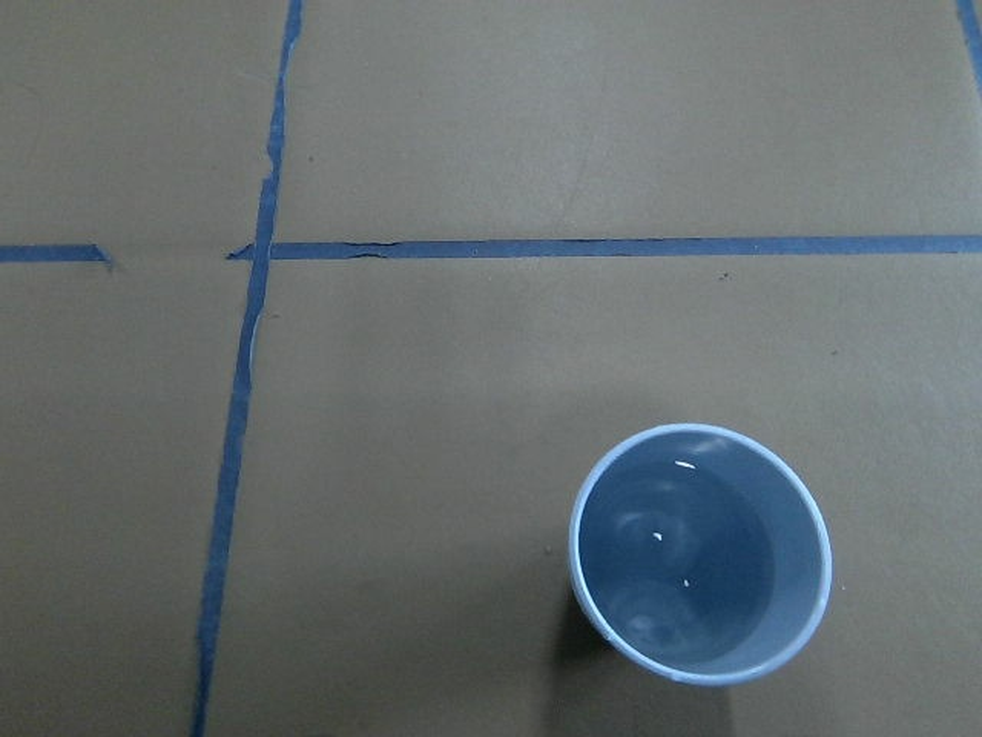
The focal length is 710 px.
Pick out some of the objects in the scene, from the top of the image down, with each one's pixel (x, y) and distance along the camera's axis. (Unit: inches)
- blue tape: [918, 243], 14.5 in
- blue tape: [51, 252], 15.0 in
- light blue cup: [697, 551], 11.9 in
- blue tape: [212, 596], 12.5 in

